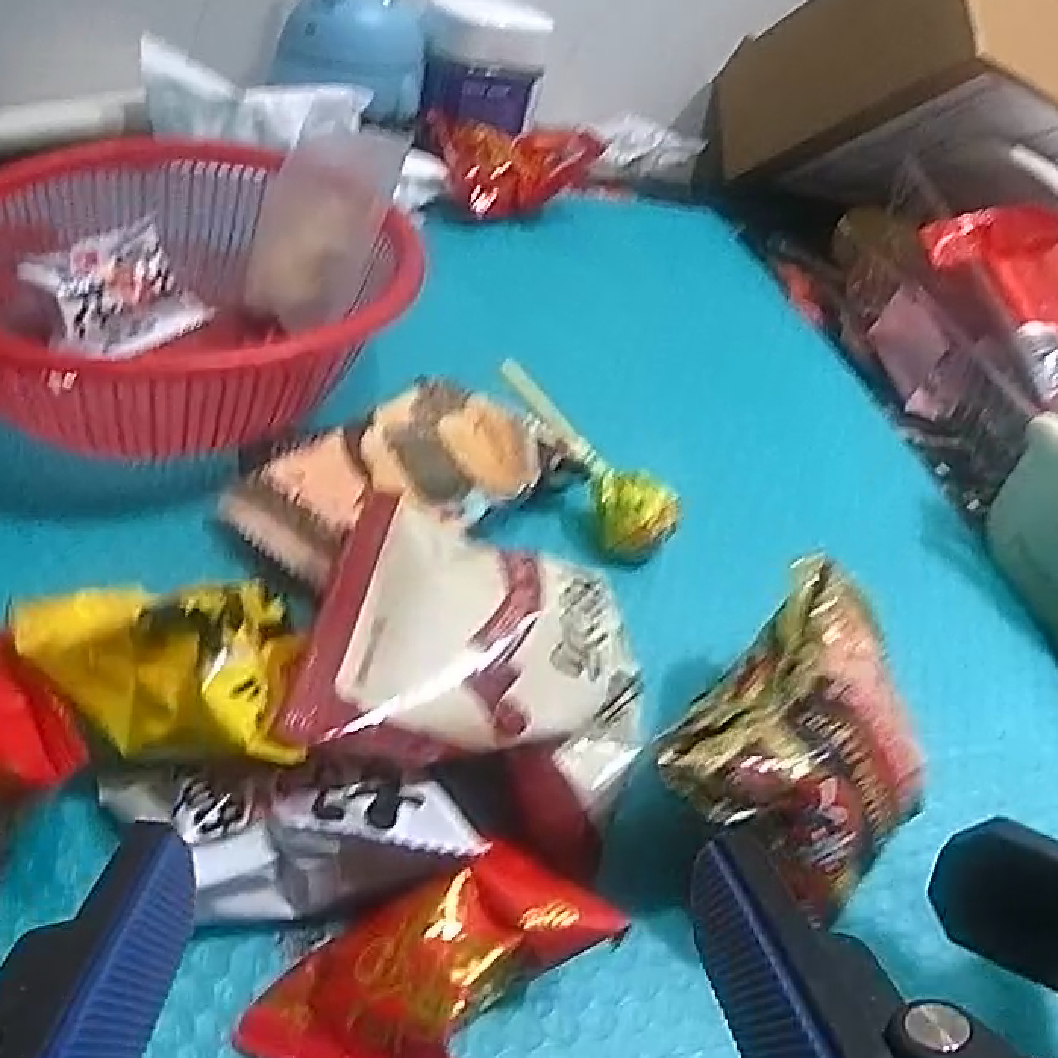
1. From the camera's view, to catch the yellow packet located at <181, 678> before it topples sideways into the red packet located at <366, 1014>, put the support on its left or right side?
right
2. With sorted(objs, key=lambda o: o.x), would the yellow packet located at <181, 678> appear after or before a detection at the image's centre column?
before
